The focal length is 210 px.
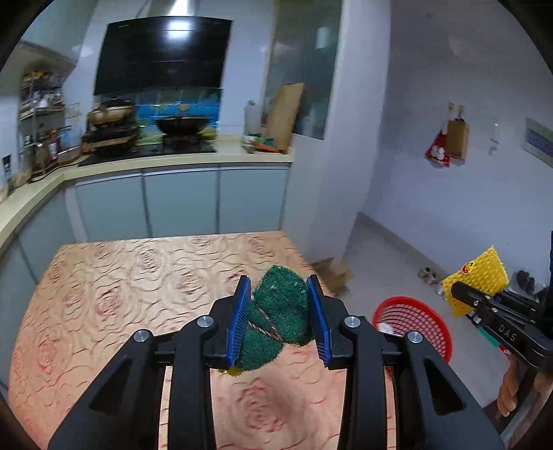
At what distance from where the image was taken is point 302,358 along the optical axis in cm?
26.8

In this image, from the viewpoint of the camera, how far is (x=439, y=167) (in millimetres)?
1436

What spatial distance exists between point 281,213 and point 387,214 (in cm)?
145.3

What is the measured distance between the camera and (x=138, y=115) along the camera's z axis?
101.4 cm

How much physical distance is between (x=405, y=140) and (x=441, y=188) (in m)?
0.60

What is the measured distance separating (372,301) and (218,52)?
191.2 cm

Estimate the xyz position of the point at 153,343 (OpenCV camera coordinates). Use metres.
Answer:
(-0.047, 0.043, 0.063)

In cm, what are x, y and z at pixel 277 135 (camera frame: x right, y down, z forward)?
(0.8, -51.6, 108.6)

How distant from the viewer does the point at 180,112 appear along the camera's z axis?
0.95m

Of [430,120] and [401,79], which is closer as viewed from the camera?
[430,120]

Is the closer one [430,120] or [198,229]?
[198,229]

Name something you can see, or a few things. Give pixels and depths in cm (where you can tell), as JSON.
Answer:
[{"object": "black hood", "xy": [162, 52]}, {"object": "cream counter", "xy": [173, 161], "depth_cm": 82.5}, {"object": "wok", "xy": [182, 125], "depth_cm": 89.0}, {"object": "table", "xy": [121, 284], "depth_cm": 32.0}]

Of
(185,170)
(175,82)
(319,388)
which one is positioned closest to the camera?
(319,388)

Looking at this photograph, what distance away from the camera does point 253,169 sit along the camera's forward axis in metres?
1.02

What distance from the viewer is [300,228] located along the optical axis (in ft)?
3.63

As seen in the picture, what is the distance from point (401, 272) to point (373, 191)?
40.54 inches

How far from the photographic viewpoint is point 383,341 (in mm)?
66

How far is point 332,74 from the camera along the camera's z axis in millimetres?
709
